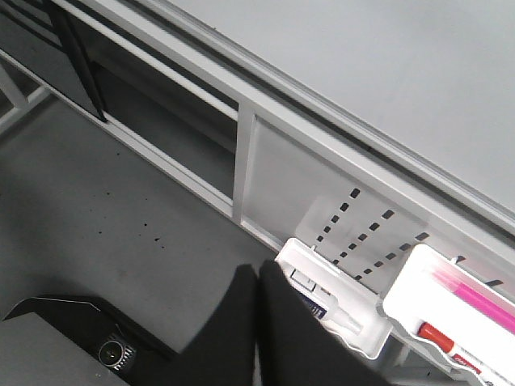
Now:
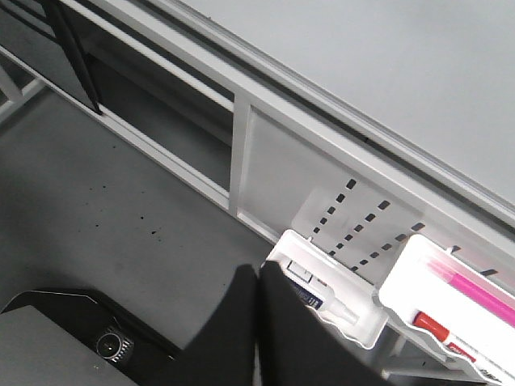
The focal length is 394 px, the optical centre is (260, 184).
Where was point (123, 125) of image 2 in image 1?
[127, 132]
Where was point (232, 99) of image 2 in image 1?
[236, 108]
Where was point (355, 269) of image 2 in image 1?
[359, 278]
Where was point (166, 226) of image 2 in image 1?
[169, 233]
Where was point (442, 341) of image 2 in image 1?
[447, 353]
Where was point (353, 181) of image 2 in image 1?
[357, 190]
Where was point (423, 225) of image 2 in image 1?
[427, 235]
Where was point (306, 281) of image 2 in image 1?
[310, 290]
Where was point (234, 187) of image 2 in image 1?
[237, 195]
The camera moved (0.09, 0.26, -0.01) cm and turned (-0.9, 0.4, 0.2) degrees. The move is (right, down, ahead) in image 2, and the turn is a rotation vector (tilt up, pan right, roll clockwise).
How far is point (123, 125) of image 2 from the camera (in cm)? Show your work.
Same point in image 1: (127, 132)
Lens distortion: small
Corrected for the turn = (127, 132) rotated by (0.9, -0.4, -0.2) degrees = (123, 126)
Shift in y = 126 − 125 = 1 px, too small to triangulate
Estimated depth ≈ 72.9 cm
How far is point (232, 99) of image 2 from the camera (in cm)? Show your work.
Same point in image 1: (236, 108)
Lens distortion: small
Corrected for the turn = (236, 108) rotated by (0.9, -0.4, -0.2) degrees = (233, 102)
Shift in y = 102 − 99 = 3 px, too small to triangulate
Estimated depth ≈ 44.1 cm
